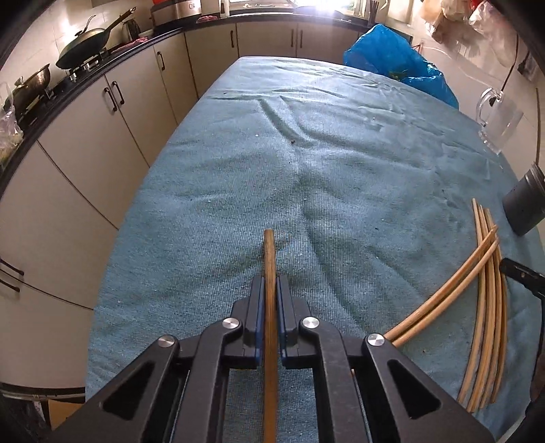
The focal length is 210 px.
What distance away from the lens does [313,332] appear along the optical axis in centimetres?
6.9

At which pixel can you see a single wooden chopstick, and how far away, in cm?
(269, 259), 12.8 cm

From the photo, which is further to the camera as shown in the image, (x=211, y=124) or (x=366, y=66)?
(x=366, y=66)

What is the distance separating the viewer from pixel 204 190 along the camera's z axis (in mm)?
162

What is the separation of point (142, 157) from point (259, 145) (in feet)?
3.27

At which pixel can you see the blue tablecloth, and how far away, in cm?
(306,164), 17.8 cm

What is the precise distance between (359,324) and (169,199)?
17.0cm

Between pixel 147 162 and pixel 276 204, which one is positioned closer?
pixel 276 204

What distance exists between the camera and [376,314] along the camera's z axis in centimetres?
11.8

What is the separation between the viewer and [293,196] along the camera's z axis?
16.1 cm

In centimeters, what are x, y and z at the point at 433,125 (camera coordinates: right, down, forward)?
(27.5, -17.3, 24.2)

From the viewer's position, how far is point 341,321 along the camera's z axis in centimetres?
11.7

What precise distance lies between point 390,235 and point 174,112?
137.5 centimetres

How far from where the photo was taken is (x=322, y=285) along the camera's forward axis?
0.13m

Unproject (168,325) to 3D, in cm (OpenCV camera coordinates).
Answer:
(-6.5, 6.2, 11.2)

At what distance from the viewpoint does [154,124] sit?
91.5 cm

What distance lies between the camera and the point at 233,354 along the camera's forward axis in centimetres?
6.3

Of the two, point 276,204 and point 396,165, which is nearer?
point 276,204

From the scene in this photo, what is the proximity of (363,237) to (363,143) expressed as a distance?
0.377ft
